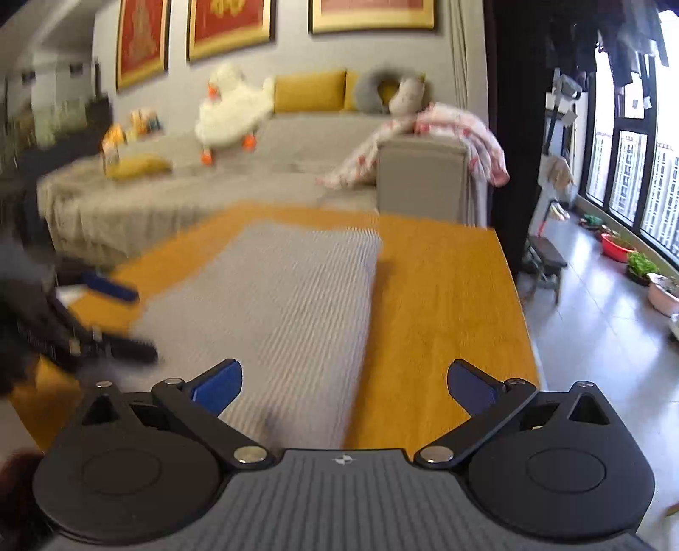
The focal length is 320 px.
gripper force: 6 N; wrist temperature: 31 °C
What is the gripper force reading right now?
6 N
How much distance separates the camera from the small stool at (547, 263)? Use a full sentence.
Judging by eye, the small stool at (547, 263) is 1.18 m from the camera.
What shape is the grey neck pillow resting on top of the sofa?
It is curved like a U.
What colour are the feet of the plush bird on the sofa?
Orange
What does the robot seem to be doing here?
It seems to be handling or folding a piece of cloth on a table.
